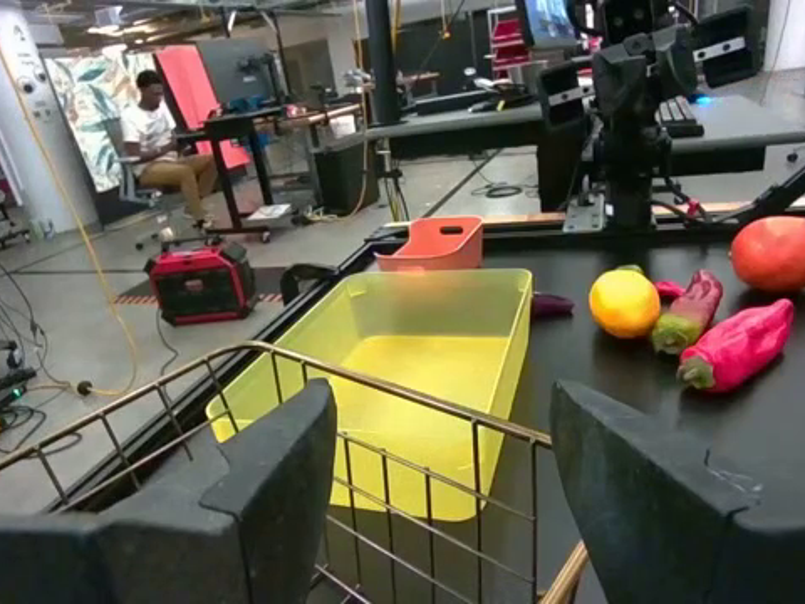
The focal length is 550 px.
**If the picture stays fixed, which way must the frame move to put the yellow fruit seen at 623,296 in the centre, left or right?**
right

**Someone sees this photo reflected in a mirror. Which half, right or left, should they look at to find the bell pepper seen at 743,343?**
left

